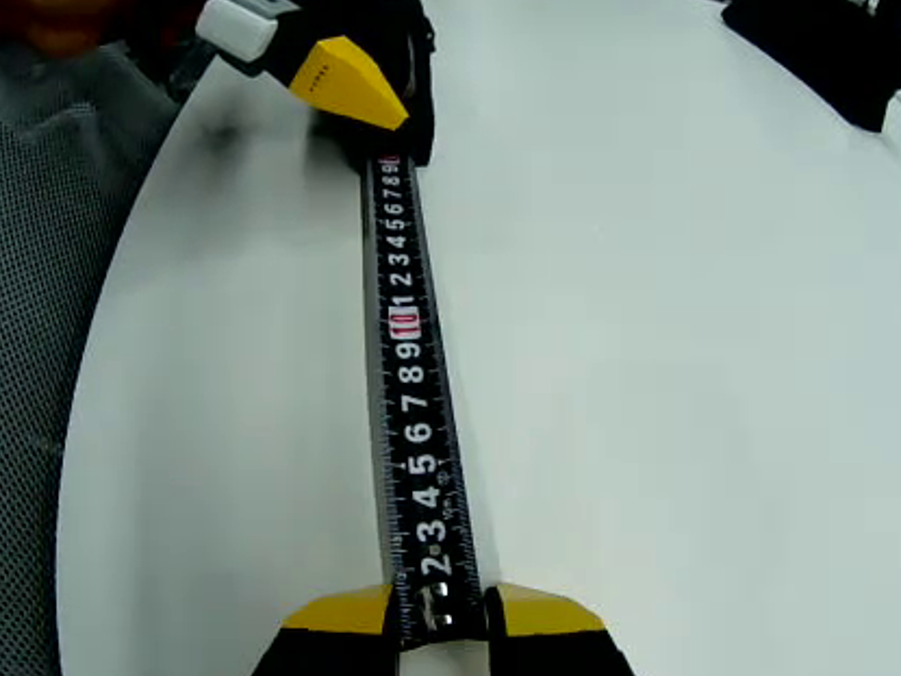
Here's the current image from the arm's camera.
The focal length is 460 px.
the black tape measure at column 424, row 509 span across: 2 centimeters
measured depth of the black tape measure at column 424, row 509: 12 centimeters
